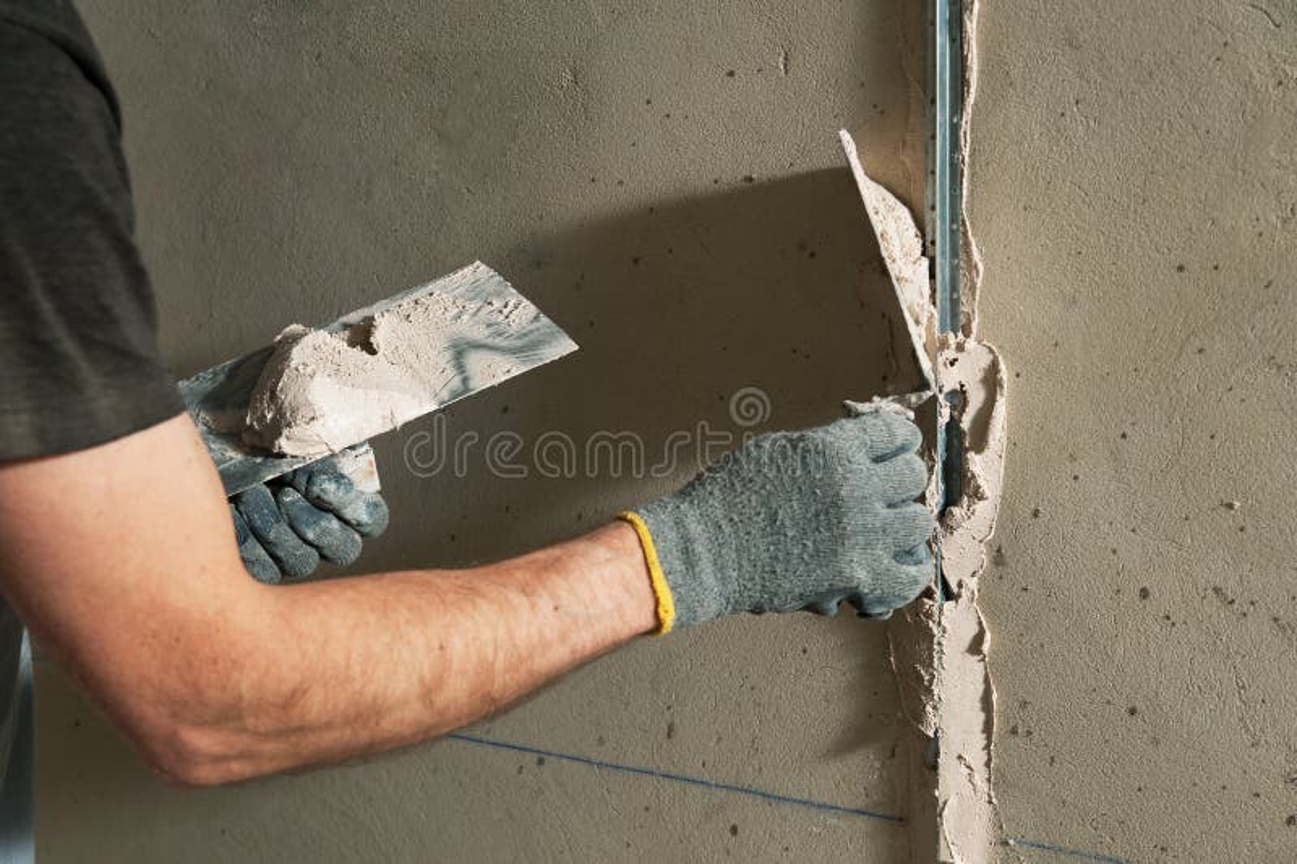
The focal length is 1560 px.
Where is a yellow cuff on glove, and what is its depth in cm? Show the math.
Position in the image: (654, 573)
Endpoints: (633, 513), (670, 631)
Size in pixels = √((670 - 633)² + (631 - 513)²) = 124 px
Actual size ≈ 6.5 cm
Distance = focal length × actual size / size in pixels = 1560 × 6.5 / 124 = 81.8 cm
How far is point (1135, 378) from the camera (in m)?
0.87
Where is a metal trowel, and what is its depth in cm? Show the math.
Position in the image: (456, 355)
Endpoints: (203, 436), (543, 316)
Size in pixels = √((543 - 203)² + (436 - 316)²) = 361 px
Actual size ≈ 21.5 cm
Distance = focal length × actual size / size in pixels = 1560 × 21.5 / 361 = 92.9 cm
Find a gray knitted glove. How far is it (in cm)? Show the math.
Position in the image: (795, 526)
Endpoints: (649, 564), (924, 487)
Size in pixels = √((924 - 649)² + (564 - 487)²) = 286 px
Actual size ≈ 15.4 cm
Distance = focal length × actual size / size in pixels = 1560 × 15.4 / 286 = 84.0 cm
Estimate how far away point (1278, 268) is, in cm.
82.9
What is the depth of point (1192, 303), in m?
0.85
